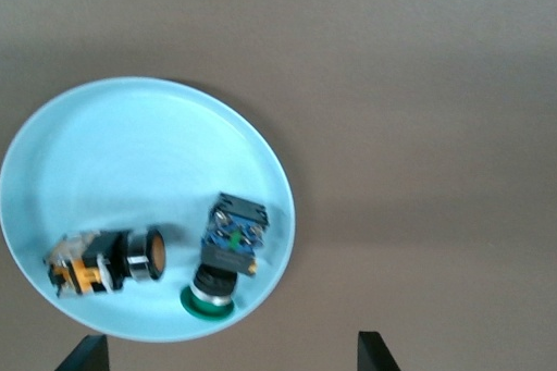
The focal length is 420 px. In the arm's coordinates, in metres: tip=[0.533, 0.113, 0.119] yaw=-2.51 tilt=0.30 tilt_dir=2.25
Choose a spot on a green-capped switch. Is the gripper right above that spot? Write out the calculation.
Green-capped switch: pixel (224, 256)
Where the gripper would land: (242, 221)
Offset right in the picture ≈ -0.012 m
Offset up in the picture ≈ -0.022 m
Picture right, in the arm's axes = (cos(yaw), sin(yaw)) = (cos(-2.51), sin(-2.51)) = (-0.807, -0.590)
Picture up, in the arm's axes = (-sin(yaw), cos(yaw)) = (0.590, -0.807)
Move = offset right * picture right + offset up * picture up = -0.012 * (-0.807, -0.590) + (-0.022) * (0.590, -0.807) = (-0.003, 0.025) m
New position = tip + move = (0.533, 0.113) + (-0.003, 0.025) = (0.530, 0.138) m
Length of the move = sqrt((-0.003)^2 + 0.025^2) = 0.025 m
Lined up (within 0.02 m)? 0.025 >= 0.02, so no
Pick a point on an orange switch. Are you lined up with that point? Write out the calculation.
Orange switch: pixel (108, 262)
Where the gripper would land: (242, 221)
Offset right in the picture ≈ -0.082 m
Offset up in the picture ≈ -0.018 m
Picture right, in the arm's axes = (cos(yaw), sin(yaw)) = (cos(-2.51), sin(-2.51)) = (-0.807, -0.590)
Picture up, in the arm's axes = (-sin(yaw), cos(yaw)) = (0.590, -0.807)
Move = offset right * picture right + offset up * picture up = -0.082 * (-0.807, -0.590) + (-0.018) * (0.590, -0.807) = (0.056, 0.063) m
New position = tip + move = (0.533, 0.113) + (0.056, 0.063) = (0.589, 0.176) m
Length of the move = sqrt(0.056^2 + 0.063^2) = 0.084 m
Lined up (within 0.02 m)? 0.084 >= 0.02, so no
